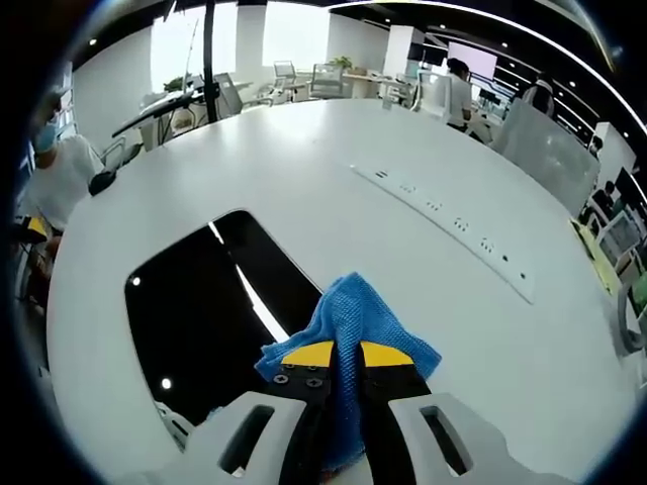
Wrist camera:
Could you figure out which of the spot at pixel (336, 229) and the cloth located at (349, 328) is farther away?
the spot at pixel (336, 229)
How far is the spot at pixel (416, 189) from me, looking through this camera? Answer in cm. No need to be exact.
around 28 cm
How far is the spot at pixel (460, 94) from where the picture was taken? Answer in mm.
around 1257 mm
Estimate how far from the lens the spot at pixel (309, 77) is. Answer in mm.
around 2942 mm
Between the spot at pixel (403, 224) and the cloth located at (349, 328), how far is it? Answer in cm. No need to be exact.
around 15 cm
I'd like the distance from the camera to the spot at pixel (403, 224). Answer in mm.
around 225 mm
